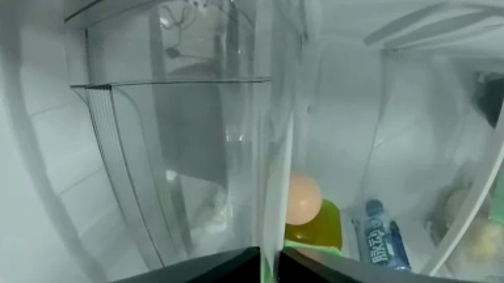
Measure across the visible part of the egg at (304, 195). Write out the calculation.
Physical size ≈ 3.6 cm
Edges: (302, 223), (306, 176)
Apparent size = √((306 − 302)² + (223 − 176)²) = 47 px
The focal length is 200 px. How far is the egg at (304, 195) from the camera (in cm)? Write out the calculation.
Distance from the camera = focal length × physical size ÷ apparent size = 200 × 3.6 ÷ 47 = 15.3 cm
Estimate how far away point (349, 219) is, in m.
0.45
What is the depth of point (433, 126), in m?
0.34
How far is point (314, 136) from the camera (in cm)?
40.4
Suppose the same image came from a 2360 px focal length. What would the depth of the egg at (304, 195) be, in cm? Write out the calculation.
Distance from the camera = focal length × physical size ÷ apparent size = 2360 × 3.6 ÷ 47 = 180.8 cm
